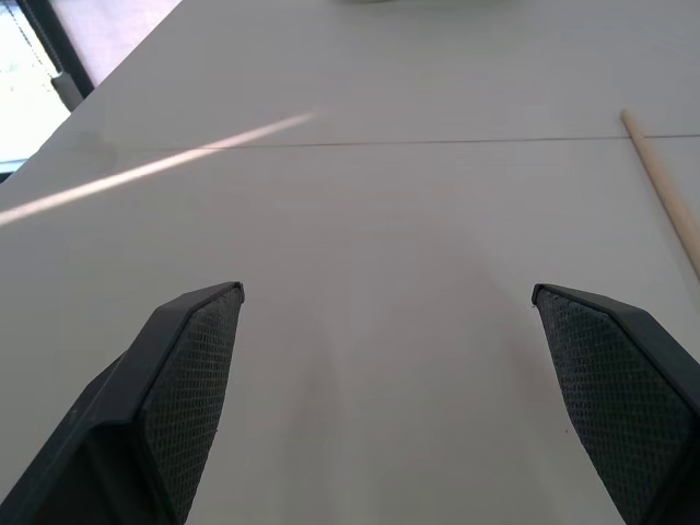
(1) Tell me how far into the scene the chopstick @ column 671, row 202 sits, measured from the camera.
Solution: 21.6 centimetres.
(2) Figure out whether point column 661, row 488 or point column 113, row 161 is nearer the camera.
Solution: Point column 661, row 488.
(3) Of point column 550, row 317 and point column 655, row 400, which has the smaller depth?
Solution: Point column 655, row 400.
